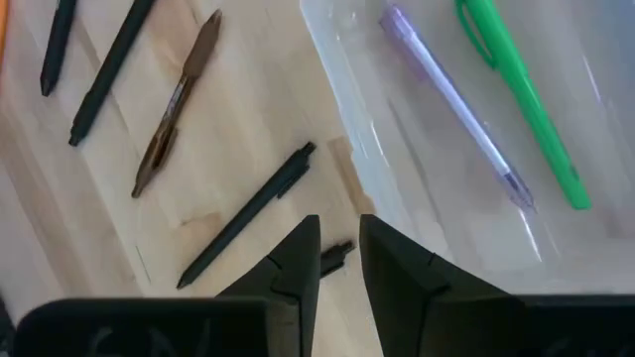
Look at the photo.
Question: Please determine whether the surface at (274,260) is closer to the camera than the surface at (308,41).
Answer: yes

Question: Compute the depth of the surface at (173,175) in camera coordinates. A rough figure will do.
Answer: Estimated at 23 cm.

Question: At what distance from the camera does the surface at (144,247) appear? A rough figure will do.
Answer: It's 24 cm away.

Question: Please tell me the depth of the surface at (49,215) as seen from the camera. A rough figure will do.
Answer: Maybe 26 cm.

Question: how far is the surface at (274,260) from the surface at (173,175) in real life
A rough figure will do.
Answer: Roughly 19 cm in a straight line.

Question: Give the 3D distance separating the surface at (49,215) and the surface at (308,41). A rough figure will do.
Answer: The distance is about 25 cm.

